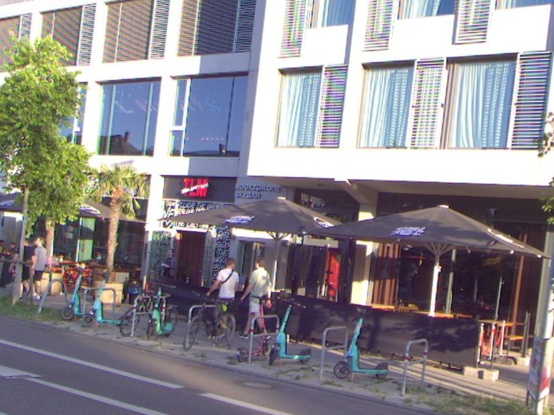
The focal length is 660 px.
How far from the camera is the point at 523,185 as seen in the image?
1645cm

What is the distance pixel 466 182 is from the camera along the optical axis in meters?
17.3

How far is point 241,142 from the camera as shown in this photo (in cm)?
2407

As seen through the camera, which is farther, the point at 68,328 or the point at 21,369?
the point at 68,328

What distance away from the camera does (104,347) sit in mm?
12273

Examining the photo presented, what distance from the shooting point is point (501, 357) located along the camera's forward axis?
15.6m

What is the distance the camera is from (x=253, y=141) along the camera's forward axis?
2130 cm

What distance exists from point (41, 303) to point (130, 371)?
382 inches

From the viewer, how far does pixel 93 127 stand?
28833mm

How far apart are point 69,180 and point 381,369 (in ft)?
34.1

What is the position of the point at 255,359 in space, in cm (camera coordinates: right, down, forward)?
(-40, 284, 1264)

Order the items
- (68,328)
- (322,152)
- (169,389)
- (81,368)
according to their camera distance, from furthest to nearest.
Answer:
(322,152), (68,328), (81,368), (169,389)

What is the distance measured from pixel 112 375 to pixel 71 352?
2.11m

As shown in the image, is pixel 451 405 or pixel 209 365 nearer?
pixel 451 405

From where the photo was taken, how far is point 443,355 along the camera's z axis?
43.2ft

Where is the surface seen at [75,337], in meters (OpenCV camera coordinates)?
(-4.06, 2.54, 13.35)

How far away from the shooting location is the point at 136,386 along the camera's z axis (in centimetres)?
866

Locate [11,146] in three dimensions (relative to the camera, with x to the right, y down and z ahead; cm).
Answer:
(-627, -136, 1626)

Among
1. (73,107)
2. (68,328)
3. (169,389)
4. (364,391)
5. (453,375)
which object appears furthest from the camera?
(73,107)

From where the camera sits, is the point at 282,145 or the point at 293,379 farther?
the point at 282,145

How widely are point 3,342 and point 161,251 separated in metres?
16.7

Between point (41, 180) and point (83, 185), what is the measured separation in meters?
1.16

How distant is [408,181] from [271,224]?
4072mm
